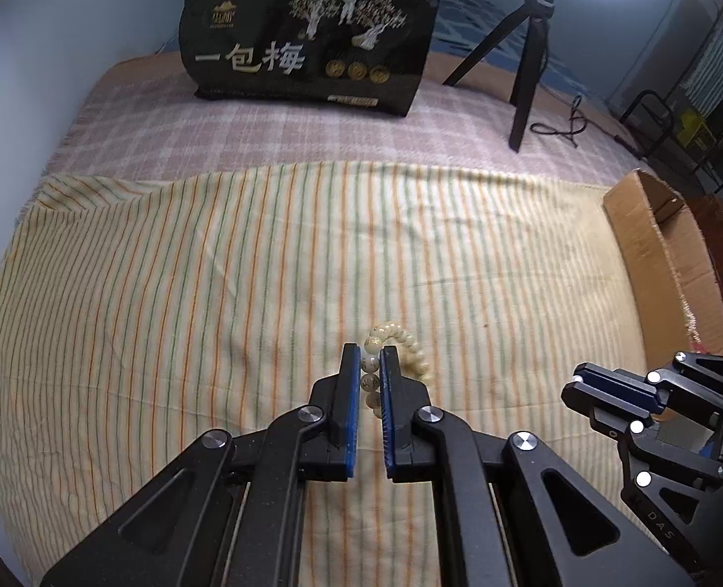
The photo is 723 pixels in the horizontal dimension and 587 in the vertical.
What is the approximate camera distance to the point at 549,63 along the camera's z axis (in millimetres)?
521

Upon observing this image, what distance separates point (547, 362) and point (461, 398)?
0.073 m

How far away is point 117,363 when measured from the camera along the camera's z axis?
0.142m

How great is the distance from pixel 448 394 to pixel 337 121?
0.775 ft

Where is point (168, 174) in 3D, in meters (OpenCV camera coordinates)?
(-0.156, -0.093, 0.198)

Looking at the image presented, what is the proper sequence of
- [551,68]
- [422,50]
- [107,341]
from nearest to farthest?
[107,341] → [422,50] → [551,68]

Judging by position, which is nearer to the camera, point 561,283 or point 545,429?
point 545,429

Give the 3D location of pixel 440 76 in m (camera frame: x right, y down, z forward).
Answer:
(0.101, -0.277, 0.314)

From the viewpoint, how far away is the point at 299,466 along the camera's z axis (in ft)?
0.218

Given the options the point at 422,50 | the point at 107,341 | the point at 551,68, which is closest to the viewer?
the point at 107,341

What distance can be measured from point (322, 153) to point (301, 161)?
18 millimetres

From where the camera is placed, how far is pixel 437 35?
43.3cm

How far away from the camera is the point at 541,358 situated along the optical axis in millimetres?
184

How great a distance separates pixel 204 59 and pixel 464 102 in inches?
11.34

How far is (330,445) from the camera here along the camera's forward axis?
7.4 centimetres

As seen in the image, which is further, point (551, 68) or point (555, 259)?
point (551, 68)

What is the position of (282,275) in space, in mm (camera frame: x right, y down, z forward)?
(-47, -10, 182)

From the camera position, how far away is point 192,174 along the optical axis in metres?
0.201

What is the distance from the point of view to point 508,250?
21.2 centimetres

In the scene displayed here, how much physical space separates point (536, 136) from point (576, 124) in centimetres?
14.9

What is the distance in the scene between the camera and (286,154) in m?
0.221

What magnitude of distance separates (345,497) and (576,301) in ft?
0.721

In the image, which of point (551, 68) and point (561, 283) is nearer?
point (561, 283)
